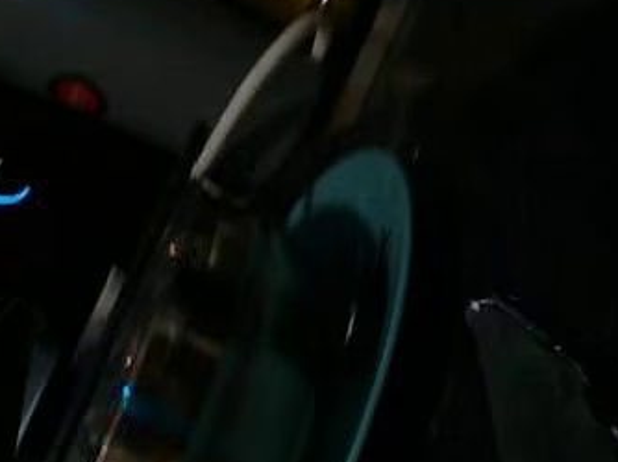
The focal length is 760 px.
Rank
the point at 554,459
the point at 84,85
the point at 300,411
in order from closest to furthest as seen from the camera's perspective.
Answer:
1. the point at 554,459
2. the point at 300,411
3. the point at 84,85

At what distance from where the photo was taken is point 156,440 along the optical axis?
211mm

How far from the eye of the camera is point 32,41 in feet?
1.666

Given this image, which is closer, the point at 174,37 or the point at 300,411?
the point at 300,411

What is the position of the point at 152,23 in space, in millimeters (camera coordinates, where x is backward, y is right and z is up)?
(-527, -112, 149)

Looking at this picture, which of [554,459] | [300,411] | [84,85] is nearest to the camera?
[554,459]

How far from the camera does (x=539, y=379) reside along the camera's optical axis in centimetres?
9.4

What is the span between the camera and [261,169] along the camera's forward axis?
0.554m

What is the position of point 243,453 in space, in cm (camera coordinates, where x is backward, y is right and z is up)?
(-22.0, -2.0, -6.6)

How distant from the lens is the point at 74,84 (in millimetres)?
525

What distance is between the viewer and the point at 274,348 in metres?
0.235

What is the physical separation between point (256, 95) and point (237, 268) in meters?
0.275

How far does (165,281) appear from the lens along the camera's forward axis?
23.4 centimetres

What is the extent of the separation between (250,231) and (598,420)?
7.89 inches

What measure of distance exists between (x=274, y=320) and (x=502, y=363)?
0.144 meters

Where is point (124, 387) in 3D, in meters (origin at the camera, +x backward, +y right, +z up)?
(-0.210, -0.053, -0.045)

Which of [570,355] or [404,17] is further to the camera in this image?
[404,17]

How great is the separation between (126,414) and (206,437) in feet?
0.080

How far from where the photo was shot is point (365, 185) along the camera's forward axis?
0.282m

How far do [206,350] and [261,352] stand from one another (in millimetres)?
18

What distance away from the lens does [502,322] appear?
106mm

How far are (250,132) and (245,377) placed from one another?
329mm

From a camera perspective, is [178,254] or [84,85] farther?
[84,85]
